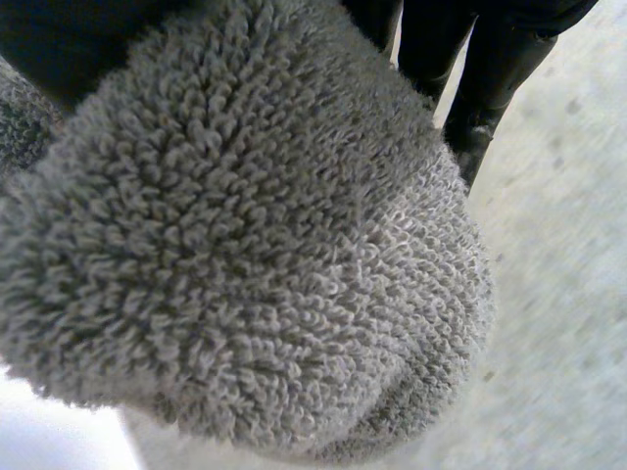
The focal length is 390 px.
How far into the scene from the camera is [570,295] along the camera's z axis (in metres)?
0.441

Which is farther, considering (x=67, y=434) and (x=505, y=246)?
(x=505, y=246)

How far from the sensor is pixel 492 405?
42.3 cm

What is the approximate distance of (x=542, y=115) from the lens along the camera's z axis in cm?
47.6

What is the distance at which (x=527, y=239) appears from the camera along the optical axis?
0.453m

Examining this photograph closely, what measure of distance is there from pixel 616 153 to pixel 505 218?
16.4cm

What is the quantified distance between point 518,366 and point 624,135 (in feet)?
1.025

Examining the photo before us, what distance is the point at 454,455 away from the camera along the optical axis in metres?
0.414

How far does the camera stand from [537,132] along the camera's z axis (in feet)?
1.550

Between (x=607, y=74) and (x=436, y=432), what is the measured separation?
0.484 metres

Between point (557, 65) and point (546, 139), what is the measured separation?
0.335 feet

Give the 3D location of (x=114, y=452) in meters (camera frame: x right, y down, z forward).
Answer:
(-0.198, 0.224, 0.387)

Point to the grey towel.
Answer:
[245,256]

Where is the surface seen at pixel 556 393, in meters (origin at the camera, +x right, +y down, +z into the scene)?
(0.274, 0.179, 0.424)

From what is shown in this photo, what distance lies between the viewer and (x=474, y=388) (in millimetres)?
427

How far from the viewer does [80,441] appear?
35.2 centimetres

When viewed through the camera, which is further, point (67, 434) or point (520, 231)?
point (520, 231)
